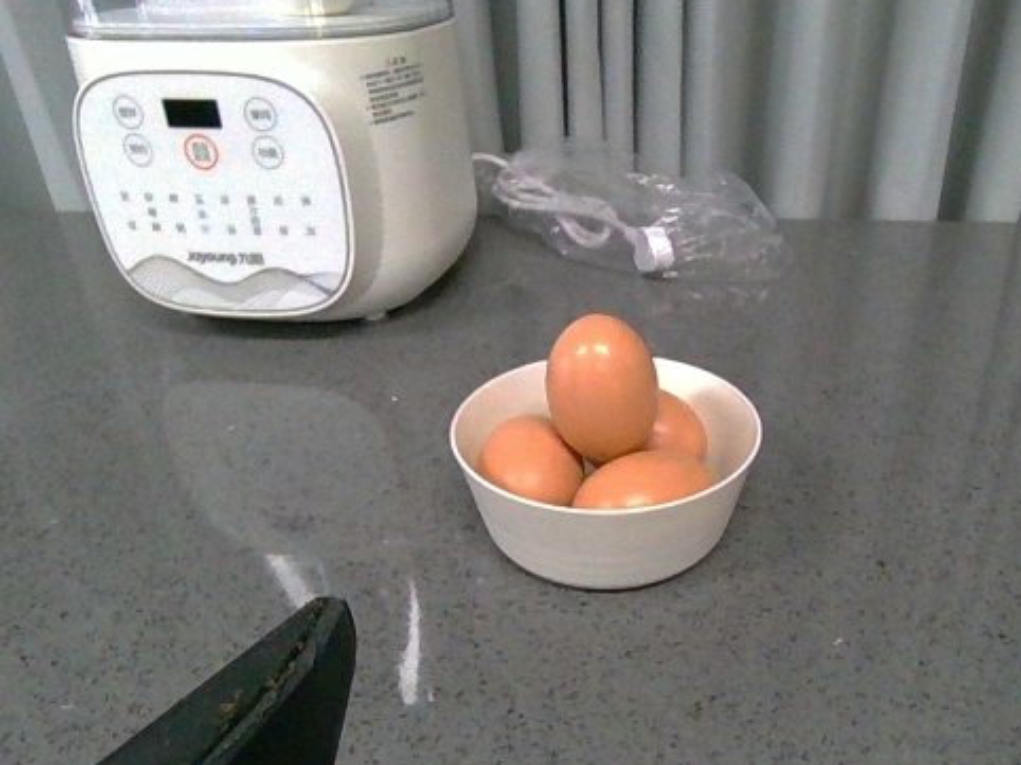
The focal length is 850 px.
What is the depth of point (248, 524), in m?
0.349
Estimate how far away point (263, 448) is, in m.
0.400
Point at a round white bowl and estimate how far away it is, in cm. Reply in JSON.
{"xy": [606, 537], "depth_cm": 28.5}
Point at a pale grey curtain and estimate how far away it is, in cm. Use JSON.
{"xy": [886, 62], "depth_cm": 67.8}
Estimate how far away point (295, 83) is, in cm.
42.1
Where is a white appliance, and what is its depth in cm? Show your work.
Position in the image: (253, 149)
Edge pixels: (77, 129), (460, 90)
Size in the image = √((460 - 77)² + (129 - 90)²) = 385 px
Physical size ≈ 21.2 cm
Depth = focal length · physical size / size in the image = 850 · 21.2 / 385 = 46.8 cm
